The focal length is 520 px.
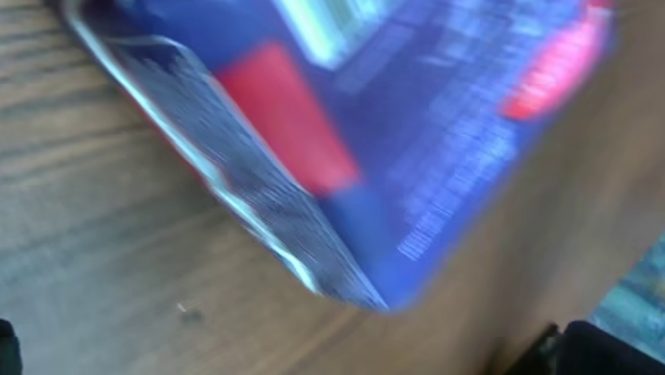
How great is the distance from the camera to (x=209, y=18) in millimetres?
73

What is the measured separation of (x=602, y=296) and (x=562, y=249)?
22.7cm

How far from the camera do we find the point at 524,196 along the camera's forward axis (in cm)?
33.9

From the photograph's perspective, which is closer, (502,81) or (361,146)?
(361,146)

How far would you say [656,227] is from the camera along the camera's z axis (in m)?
0.70

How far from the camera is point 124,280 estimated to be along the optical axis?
0.470ft

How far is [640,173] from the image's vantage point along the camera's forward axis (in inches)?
20.85

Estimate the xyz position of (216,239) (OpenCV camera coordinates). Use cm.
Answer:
(-3.8, 1.7, 16.3)

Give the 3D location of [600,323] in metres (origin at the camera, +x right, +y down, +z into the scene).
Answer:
(0.463, 0.236, 0.952)

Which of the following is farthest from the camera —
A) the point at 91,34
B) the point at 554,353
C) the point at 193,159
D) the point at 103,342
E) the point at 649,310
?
the point at 649,310

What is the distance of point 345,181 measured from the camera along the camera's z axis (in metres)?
0.11

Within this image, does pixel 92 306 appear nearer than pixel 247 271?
Yes

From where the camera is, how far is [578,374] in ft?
0.30

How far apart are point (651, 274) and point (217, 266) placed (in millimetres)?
889

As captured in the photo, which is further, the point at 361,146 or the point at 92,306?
the point at 92,306

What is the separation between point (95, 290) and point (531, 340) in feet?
1.44

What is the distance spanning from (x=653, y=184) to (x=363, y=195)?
0.58 metres

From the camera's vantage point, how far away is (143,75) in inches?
3.56

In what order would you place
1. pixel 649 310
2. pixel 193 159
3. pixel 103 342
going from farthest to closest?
pixel 649 310
pixel 103 342
pixel 193 159

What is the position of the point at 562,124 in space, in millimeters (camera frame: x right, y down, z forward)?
(144, -40, 338)

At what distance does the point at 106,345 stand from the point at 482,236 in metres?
0.23

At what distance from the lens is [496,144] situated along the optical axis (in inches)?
5.76
